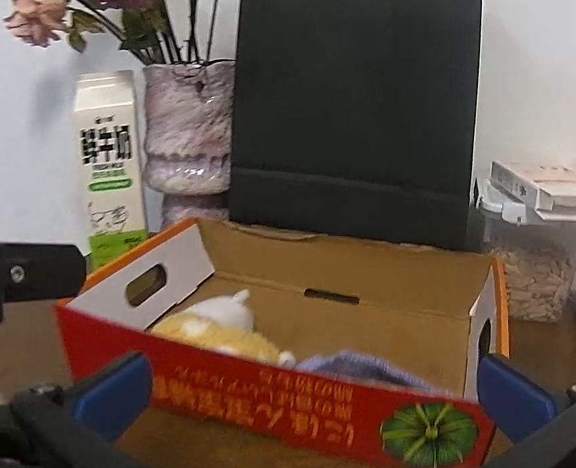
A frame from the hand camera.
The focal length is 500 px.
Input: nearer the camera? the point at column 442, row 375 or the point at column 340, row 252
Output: the point at column 442, row 375
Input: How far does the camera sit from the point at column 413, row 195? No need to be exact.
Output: approximately 18 in
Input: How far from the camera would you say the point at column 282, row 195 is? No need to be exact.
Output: approximately 20 in
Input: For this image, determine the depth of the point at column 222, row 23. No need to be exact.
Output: approximately 23 in
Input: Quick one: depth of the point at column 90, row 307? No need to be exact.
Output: approximately 15 in
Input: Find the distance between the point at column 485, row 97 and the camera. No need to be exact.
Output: approximately 20 in
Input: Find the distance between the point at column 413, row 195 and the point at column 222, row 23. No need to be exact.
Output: approximately 13 in
